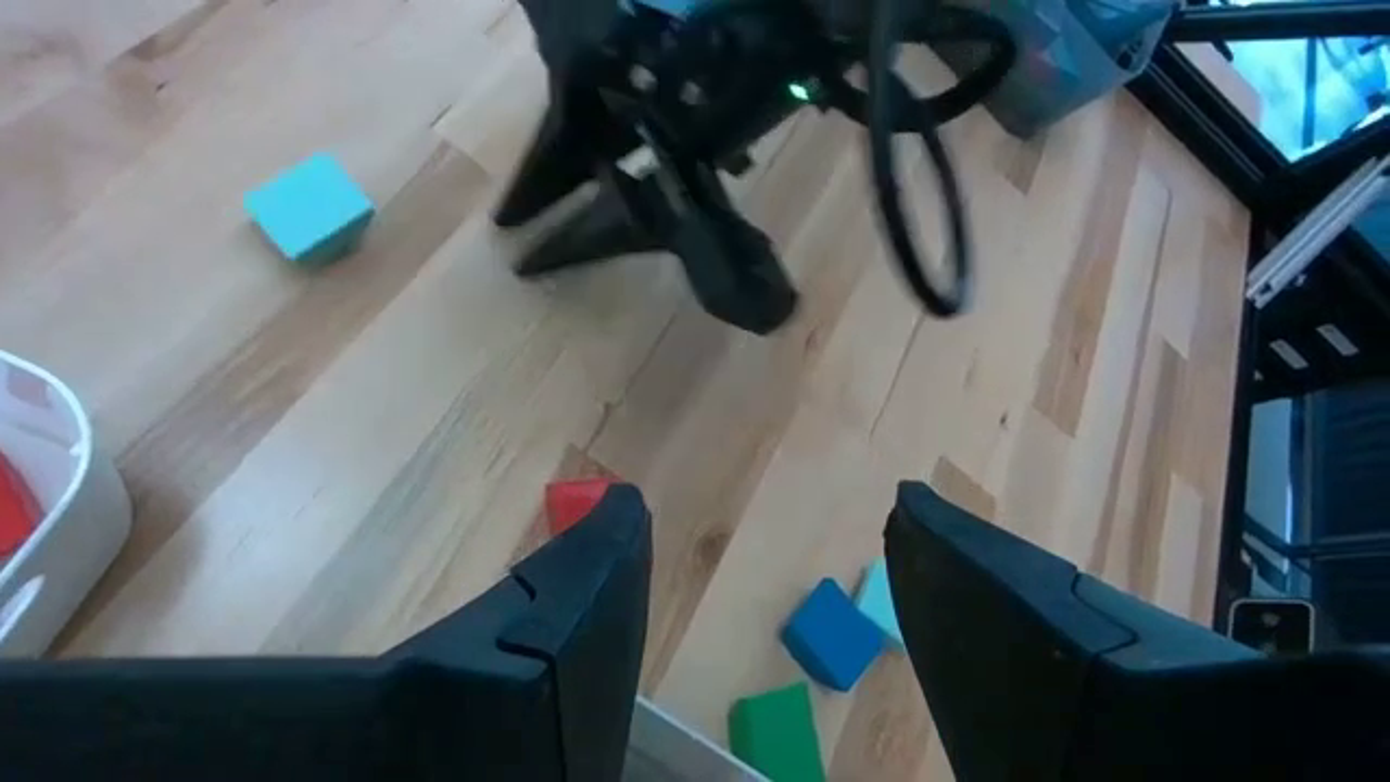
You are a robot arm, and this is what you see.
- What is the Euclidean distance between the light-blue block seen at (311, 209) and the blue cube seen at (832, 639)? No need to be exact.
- approx 27 cm
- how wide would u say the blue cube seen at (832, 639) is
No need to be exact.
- 4 cm, roughly.
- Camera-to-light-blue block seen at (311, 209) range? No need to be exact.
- Roughly 26 cm from the viewpoint.
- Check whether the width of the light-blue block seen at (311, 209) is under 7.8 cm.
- yes
